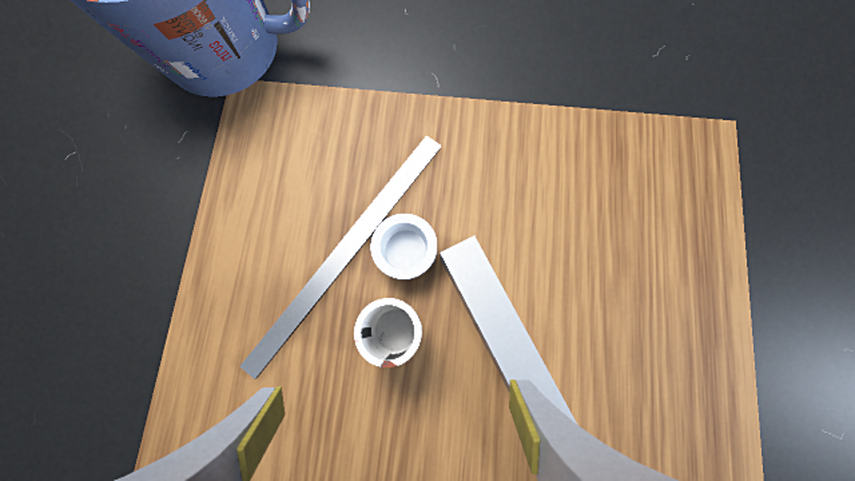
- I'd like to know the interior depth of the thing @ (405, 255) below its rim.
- 13 millimetres
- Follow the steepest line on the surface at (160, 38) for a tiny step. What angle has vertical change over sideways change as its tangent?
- 87 deg
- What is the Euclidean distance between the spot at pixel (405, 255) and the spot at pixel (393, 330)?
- 42 millimetres
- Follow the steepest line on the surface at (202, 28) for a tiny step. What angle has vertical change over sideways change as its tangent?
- 87 deg
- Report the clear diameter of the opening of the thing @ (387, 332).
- 25 millimetres
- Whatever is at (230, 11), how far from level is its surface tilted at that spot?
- 87 deg
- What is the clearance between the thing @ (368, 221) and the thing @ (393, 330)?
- 31 millimetres
